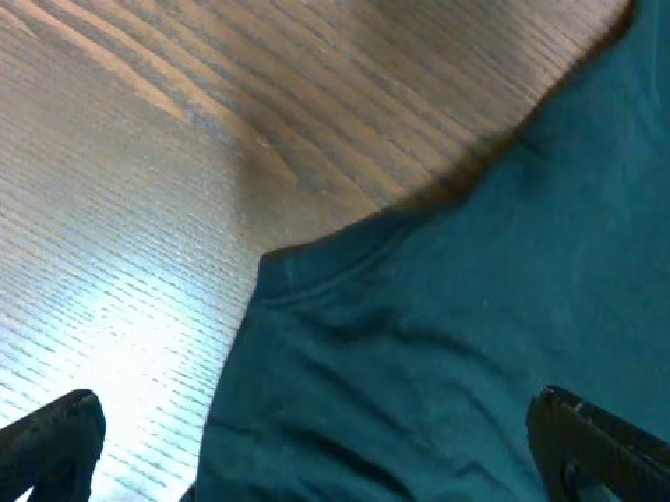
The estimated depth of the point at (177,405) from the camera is 226 millimetres.
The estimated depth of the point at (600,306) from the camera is 266 millimetres.
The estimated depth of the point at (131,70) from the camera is 205 millimetres.
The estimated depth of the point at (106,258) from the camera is 212 millimetres.
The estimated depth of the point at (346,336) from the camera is 237 millimetres.
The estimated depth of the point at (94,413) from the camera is 91 millimetres.
